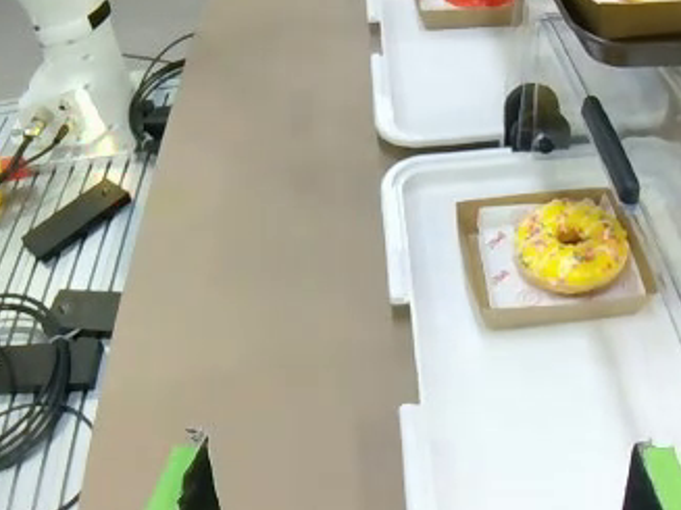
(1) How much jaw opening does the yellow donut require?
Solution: 4 in
